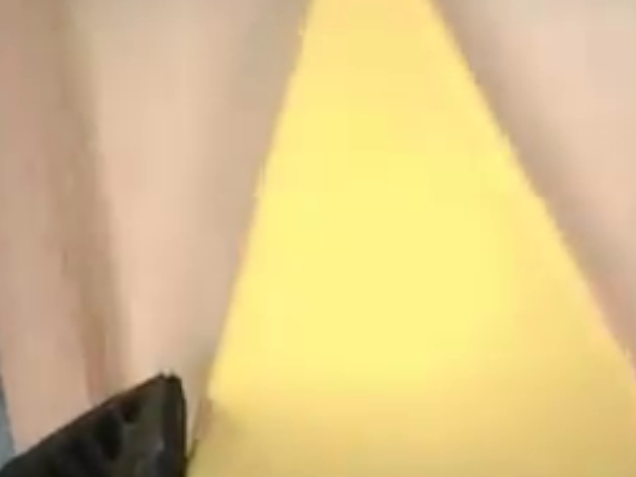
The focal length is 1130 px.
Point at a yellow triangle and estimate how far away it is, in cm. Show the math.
Location: (427, 402)
Edge pixels: (241, 272), (632, 375)
Size in the image = √((632 − 241)² + (375 − 272)²) = 404 px
Physical size ≈ 4.2 cm
Distance from the camera = focal length × physical size / size in the image = 1130 × 4.2 / 404 = 11.7 cm
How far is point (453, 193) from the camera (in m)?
0.111
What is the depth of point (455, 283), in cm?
11.5
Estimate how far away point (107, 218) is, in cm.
12.4
